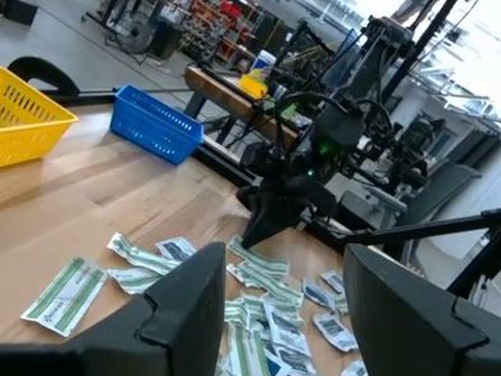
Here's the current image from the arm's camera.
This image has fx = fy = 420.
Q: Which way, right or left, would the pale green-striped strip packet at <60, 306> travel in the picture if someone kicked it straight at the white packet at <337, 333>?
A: Right
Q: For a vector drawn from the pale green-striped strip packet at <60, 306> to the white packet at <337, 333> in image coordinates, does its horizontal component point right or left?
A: Right
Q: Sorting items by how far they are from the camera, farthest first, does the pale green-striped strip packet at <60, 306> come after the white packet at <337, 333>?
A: Yes
